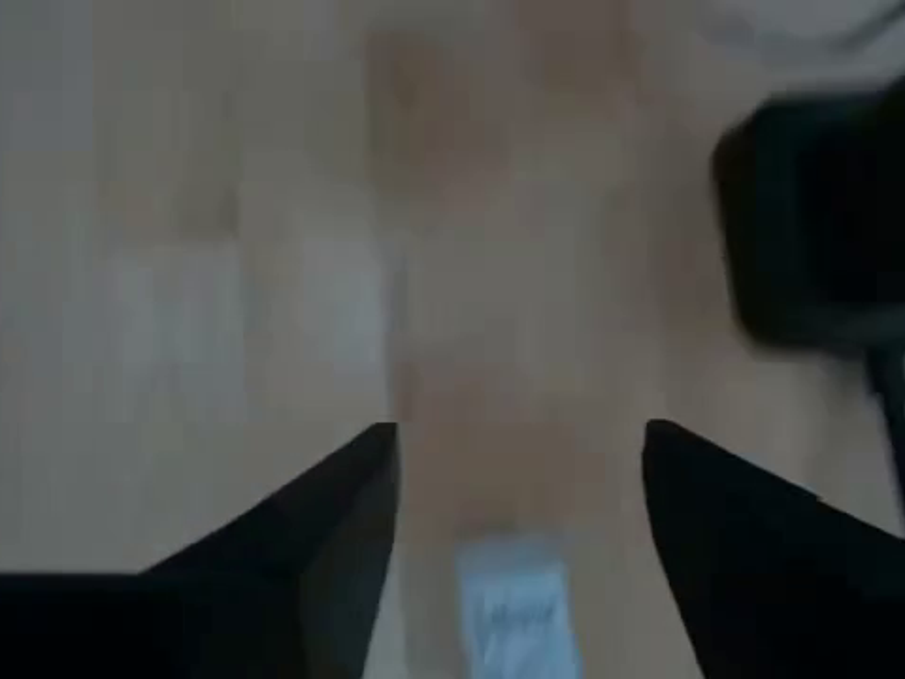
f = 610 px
1. Robot, is the charger at pixel (510, 608) under 1in from your finger tips? Write 1 for yes and 0 for no.
0
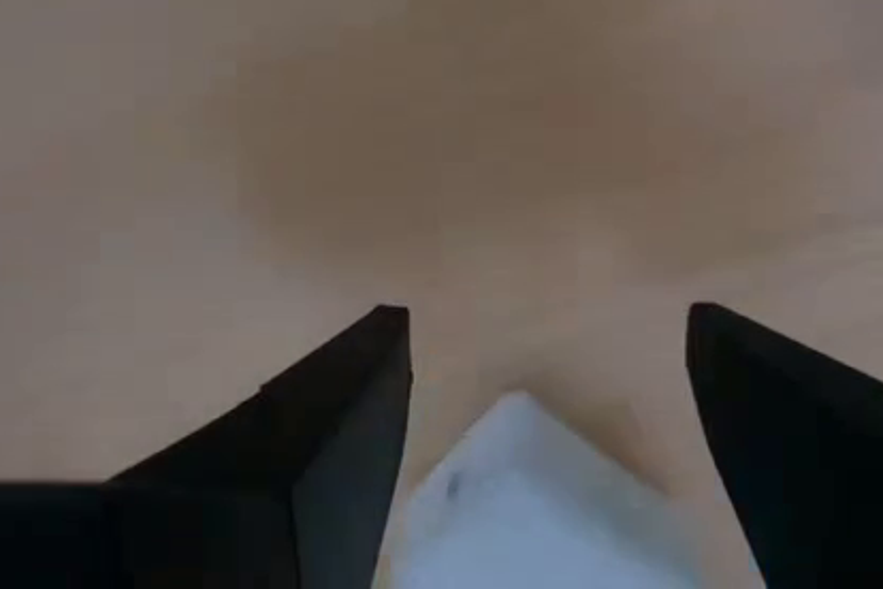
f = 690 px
2. Robot, is the block at pixel (527, 494) under 3in from your finger tips? Write 1 for yes and 0 for no.
1
